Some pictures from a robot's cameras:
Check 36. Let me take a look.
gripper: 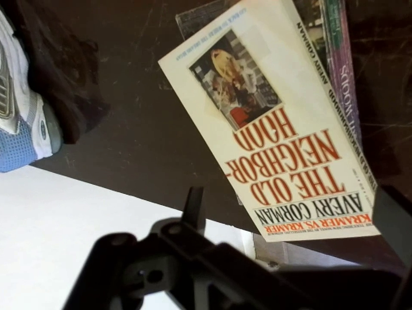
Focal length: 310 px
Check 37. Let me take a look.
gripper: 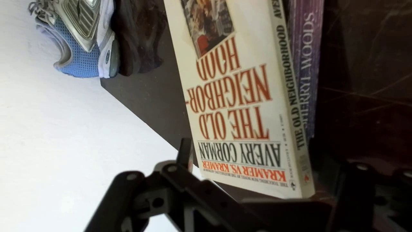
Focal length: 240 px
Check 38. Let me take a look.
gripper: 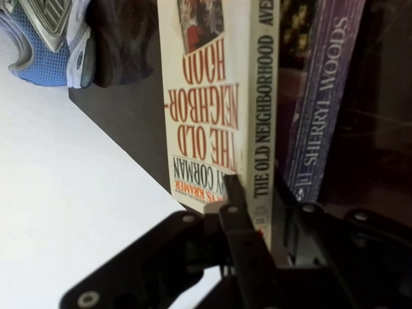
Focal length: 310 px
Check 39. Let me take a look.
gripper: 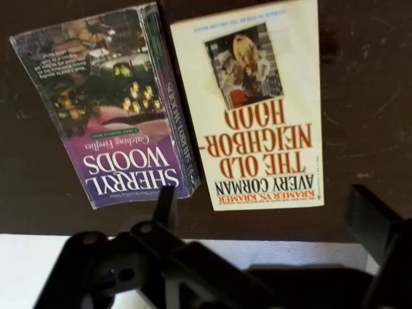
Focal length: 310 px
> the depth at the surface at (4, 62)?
30.5 cm
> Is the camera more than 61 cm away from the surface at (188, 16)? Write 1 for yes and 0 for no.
0
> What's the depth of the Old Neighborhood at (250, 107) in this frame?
26.5 cm
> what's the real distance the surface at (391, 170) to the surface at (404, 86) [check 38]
4.1 cm
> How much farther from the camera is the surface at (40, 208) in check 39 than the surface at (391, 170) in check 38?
24.3 cm
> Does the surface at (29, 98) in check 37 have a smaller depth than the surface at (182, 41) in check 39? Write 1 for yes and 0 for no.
0
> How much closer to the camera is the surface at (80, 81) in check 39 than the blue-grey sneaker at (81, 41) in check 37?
16.2 cm
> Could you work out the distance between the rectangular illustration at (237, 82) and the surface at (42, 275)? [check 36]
70.8 cm
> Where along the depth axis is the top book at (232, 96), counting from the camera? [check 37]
16.3 cm
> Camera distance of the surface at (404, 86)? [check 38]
14.7 cm
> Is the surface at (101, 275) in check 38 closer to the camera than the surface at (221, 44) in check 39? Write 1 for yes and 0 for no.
1
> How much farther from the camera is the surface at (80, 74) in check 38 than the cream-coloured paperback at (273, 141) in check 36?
24.8 cm
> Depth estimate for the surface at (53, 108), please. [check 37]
62.6 cm
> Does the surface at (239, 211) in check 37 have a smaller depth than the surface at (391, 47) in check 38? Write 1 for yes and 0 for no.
1
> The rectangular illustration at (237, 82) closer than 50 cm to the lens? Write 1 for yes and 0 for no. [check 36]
1
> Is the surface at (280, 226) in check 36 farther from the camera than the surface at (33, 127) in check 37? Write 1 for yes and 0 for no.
0
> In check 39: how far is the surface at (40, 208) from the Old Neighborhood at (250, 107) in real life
30.4 cm
